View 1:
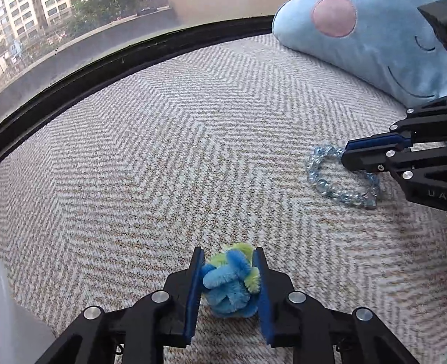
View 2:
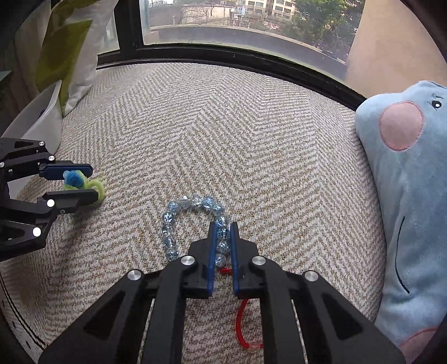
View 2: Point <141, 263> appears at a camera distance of 11.4 centimetres.
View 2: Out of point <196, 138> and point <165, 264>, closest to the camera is point <165, 264>.
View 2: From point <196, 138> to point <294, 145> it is 11.2 centimetres.
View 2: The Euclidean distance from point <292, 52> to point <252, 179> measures 33.4 centimetres.
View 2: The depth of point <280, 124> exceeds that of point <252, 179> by 4.3 centimetres.
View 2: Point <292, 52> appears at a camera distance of 26.8 centimetres.
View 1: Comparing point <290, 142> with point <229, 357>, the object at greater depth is point <290, 142>.
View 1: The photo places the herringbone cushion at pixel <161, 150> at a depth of 19.4 centimetres.
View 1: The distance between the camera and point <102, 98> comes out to 26.9 centimetres.
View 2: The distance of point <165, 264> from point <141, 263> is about 1.9 centimetres.
